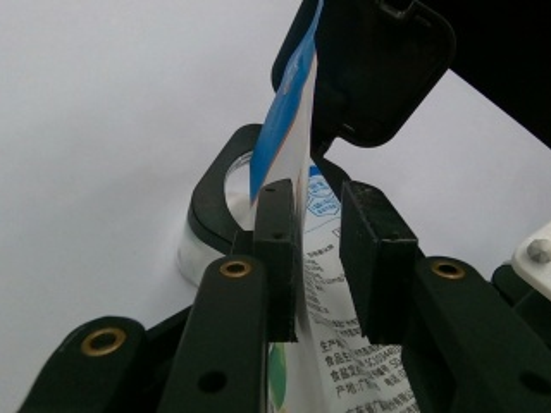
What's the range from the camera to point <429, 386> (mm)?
66
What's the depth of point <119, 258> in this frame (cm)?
22.6
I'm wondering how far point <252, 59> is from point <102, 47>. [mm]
128
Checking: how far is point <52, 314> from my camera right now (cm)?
20.1
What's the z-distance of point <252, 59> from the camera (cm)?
35.1
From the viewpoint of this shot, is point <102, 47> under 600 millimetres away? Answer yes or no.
yes
